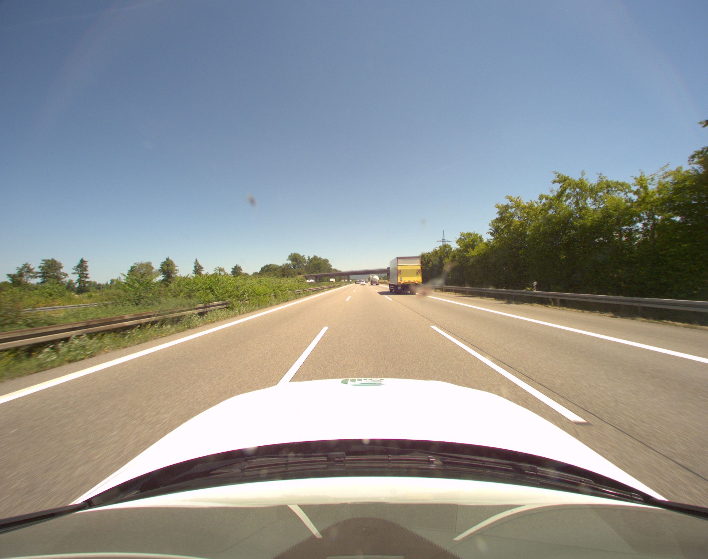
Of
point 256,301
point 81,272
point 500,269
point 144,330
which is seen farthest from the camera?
point 81,272

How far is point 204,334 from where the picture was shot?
776 cm

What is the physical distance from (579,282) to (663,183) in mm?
6347

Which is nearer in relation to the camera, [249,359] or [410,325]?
[249,359]

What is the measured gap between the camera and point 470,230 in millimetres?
31135

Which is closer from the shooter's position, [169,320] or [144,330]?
[144,330]

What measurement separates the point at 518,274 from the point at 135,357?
2427cm

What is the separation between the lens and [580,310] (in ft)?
38.7

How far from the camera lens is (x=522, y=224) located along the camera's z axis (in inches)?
828

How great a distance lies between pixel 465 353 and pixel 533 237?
1825 cm

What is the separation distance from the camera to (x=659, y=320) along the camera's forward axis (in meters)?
8.84

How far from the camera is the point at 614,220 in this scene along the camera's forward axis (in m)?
13.2

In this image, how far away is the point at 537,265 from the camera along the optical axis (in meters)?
18.7

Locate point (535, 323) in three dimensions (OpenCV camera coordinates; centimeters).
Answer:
(570, 147, 858)

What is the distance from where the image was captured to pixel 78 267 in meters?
74.6

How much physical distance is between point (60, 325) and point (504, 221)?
26.2 meters

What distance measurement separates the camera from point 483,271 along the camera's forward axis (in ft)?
90.5

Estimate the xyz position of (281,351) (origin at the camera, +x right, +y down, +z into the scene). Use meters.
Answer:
(-1.68, 1.59, 5.77)

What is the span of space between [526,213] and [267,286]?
2124 centimetres

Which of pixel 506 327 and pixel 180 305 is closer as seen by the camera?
pixel 506 327

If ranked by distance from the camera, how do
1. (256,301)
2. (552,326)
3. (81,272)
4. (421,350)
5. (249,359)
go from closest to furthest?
(249,359), (421,350), (552,326), (256,301), (81,272)

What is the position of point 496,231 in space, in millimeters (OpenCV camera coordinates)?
(13442, -4443, 25940)

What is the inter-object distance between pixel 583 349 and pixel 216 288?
14029 millimetres
